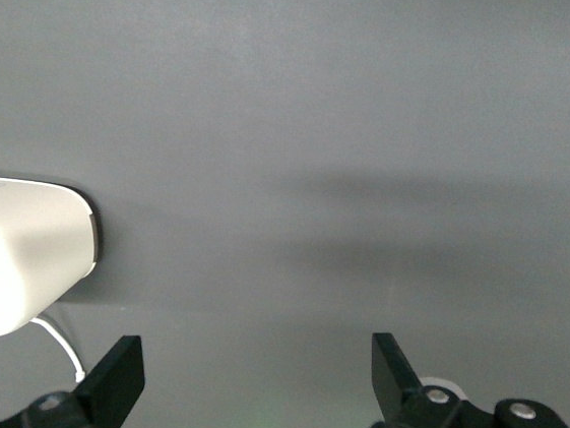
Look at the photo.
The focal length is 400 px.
In this image, the depth of the spot at pixel (112, 149) is roughly 0.491 metres.
The spot at pixel (299, 338) is at a depth of 0.565 metres.
The distance from the camera to the spot at pixel (437, 242) is 0.507 metres.
The spot at pixel (388, 390) lies at roughly 0.129 metres from the camera.
In camera coordinates, the spot at pixel (224, 388) has a depth of 0.602 metres.
From the viewpoint of this photo, the spot at pixel (372, 109) is 0.459 metres away.
A straight line from the spot at pixel (187, 109) to the spot at pixel (437, 242) would be 0.355 metres long.
